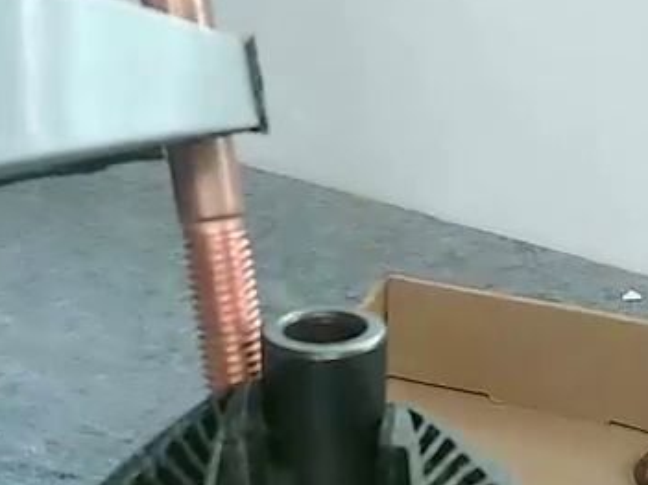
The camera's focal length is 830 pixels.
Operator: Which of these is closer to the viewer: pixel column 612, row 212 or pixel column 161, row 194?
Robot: Pixel column 612, row 212
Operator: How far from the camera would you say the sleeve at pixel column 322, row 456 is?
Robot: 12 cm
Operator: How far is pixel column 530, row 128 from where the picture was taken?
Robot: 48 cm
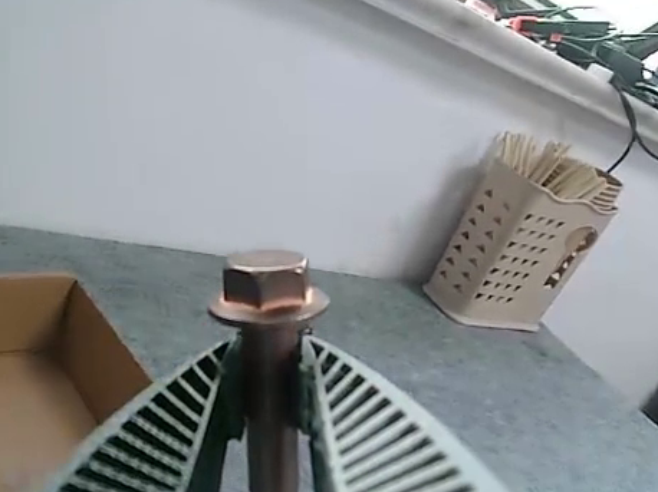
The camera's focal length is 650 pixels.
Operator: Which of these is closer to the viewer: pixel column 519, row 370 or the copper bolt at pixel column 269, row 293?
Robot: The copper bolt at pixel column 269, row 293
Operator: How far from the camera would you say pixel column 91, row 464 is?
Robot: 9 cm
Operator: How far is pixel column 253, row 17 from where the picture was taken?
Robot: 46 cm
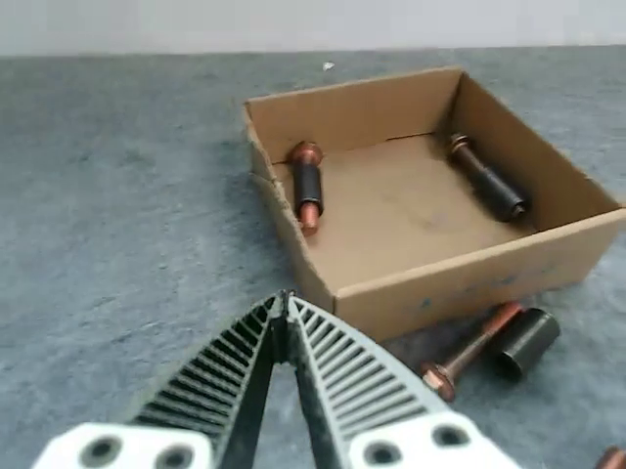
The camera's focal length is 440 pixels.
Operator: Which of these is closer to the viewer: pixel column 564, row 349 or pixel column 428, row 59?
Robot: Pixel column 564, row 349
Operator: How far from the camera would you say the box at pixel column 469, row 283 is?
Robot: 20 cm
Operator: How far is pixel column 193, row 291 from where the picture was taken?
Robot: 24 cm
